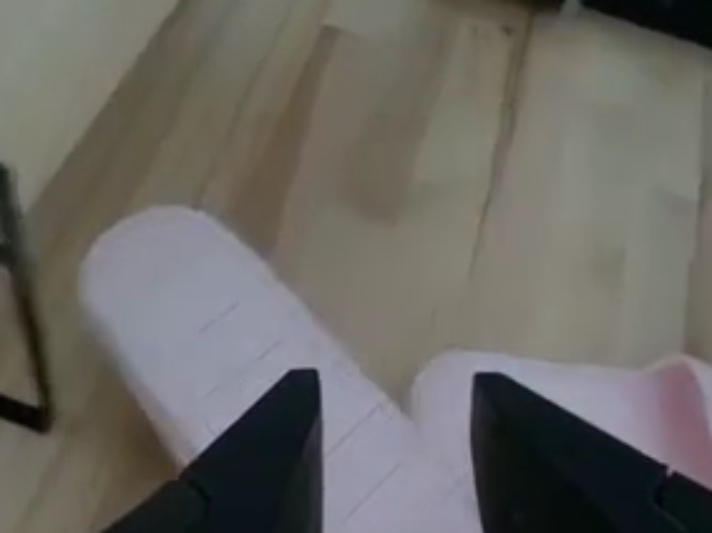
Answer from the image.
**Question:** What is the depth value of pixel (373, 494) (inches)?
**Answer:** 13.5

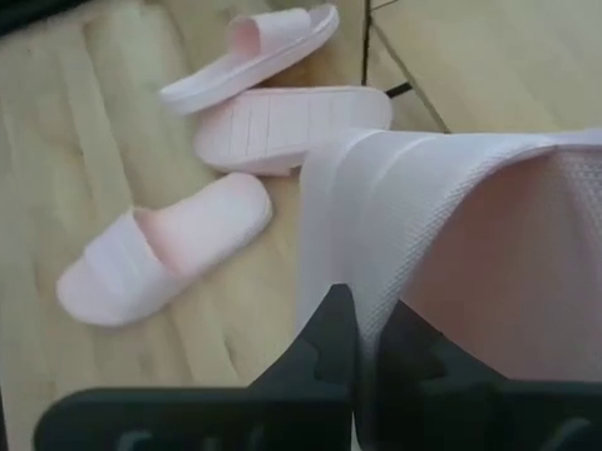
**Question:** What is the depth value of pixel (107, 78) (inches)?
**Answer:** 23.8

